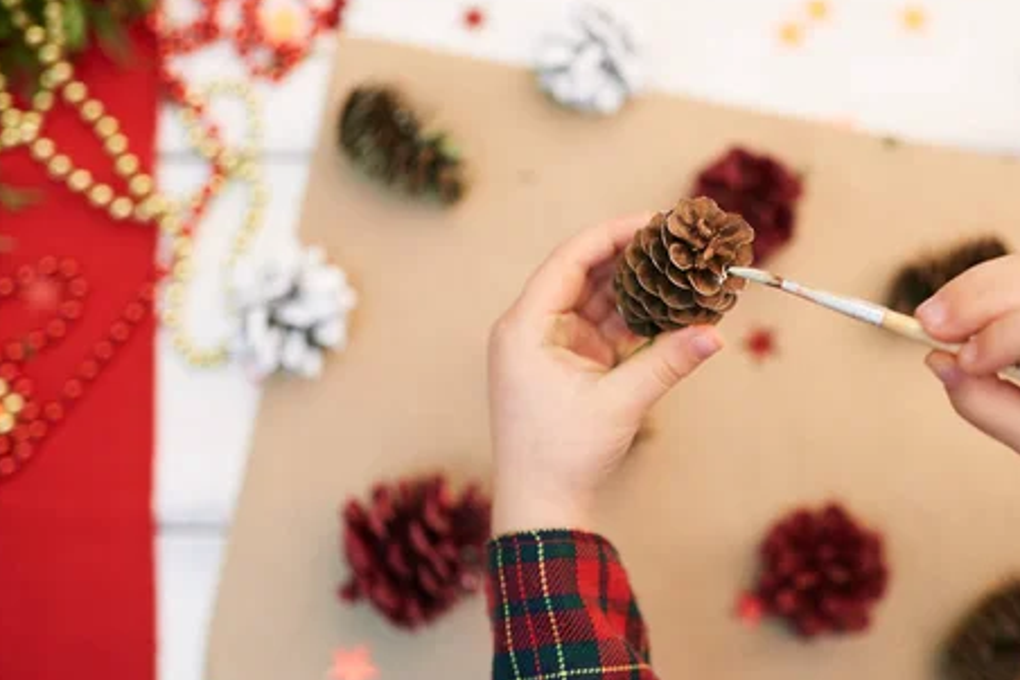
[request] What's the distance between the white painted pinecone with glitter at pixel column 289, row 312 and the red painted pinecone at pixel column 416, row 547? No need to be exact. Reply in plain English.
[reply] The distance is about 11 cm.
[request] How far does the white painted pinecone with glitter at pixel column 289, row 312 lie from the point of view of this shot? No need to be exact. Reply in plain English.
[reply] About 55 cm from the camera.
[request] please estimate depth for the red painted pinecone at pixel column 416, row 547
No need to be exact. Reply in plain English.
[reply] 54 cm, roughly.
